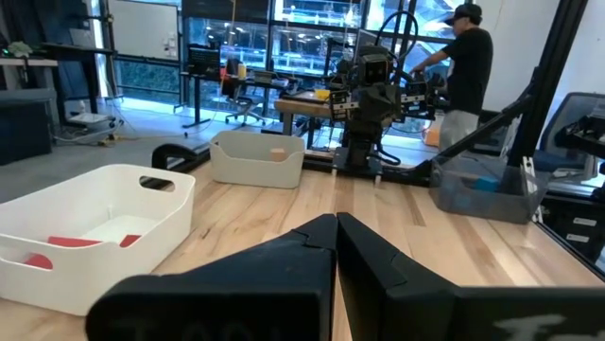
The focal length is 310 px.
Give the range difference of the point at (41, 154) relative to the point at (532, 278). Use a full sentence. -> The distance from the camera to the point at (41, 154) minus the distance to the point at (532, 278) comes out to 2.42 meters.
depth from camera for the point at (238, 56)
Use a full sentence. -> Along the camera's viewing axis, the point at (238, 56) is 3.85 meters out.
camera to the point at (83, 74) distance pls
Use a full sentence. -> In this image, the depth of the point at (83, 74) is roughly 3.57 meters.
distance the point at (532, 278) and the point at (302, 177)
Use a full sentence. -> The real-world distance between the point at (532, 278) and the point at (302, 177) is approximately 0.46 meters.
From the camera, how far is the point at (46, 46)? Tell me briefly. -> The point at (46, 46) is at a depth of 3.17 meters.
